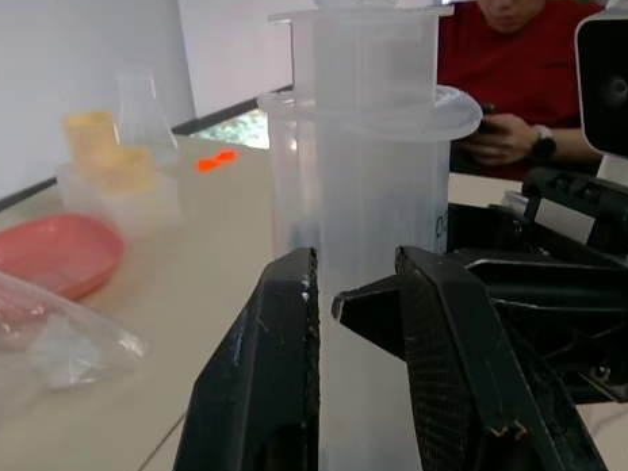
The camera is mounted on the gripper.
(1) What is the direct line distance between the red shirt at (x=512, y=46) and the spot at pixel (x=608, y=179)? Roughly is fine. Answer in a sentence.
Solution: That's roughly 102 cm.
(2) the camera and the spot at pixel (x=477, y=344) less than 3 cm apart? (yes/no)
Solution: no
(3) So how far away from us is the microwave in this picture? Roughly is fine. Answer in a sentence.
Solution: I'd need a view that shows the microwave, and this one doesn't.
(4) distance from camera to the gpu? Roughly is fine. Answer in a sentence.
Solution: No gpu in view, so I can't say.
